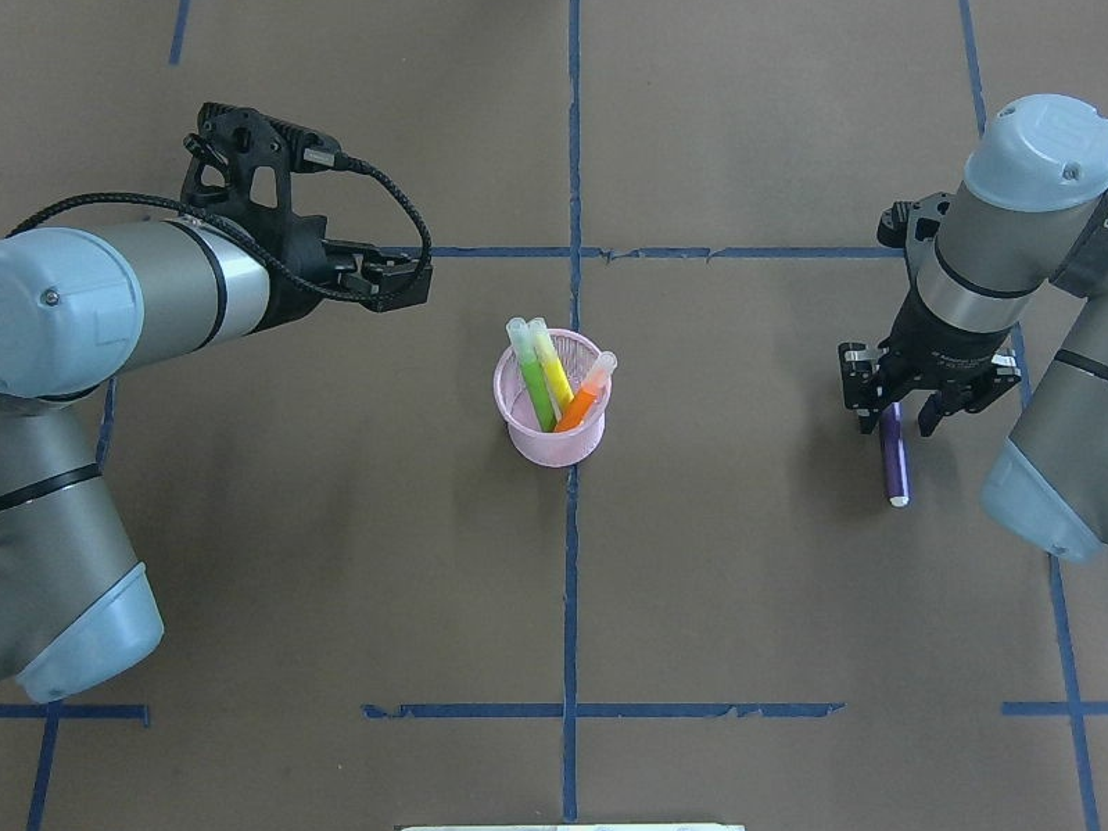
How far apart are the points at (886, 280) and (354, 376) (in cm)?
49.0
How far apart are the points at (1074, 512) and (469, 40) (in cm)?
71.6
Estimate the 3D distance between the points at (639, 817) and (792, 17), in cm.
76.1
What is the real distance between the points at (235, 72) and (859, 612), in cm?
77.4
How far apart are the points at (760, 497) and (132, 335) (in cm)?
51.7
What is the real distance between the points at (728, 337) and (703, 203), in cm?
14.1
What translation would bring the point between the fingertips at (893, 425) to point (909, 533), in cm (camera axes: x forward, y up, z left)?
-2.2, -8.9, -0.6
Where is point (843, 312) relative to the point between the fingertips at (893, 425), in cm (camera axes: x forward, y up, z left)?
4.9, 9.9, 3.0
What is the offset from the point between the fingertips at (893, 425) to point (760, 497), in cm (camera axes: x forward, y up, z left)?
-1.5, -6.0, 11.7
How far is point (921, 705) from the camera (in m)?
0.759
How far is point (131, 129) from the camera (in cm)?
93.8
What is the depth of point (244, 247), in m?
0.552
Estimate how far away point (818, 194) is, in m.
0.927
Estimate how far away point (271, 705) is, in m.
0.758
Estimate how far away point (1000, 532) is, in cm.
81.2
